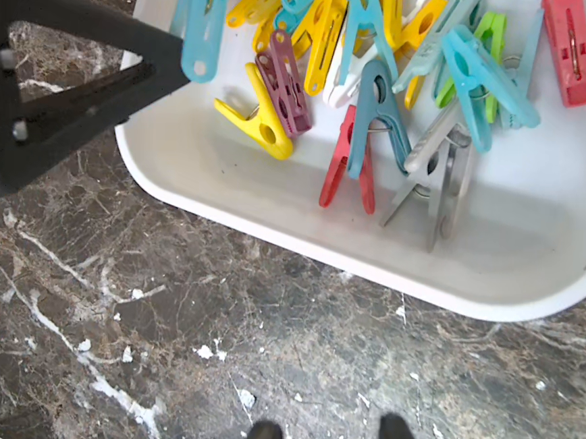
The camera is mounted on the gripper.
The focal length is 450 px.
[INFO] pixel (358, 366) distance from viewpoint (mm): 256
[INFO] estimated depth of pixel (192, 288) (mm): 303
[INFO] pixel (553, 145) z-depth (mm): 212
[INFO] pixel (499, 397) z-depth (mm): 225
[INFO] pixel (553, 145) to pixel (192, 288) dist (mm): 225
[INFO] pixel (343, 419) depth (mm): 259
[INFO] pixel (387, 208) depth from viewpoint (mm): 240
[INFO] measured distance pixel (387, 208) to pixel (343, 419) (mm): 113
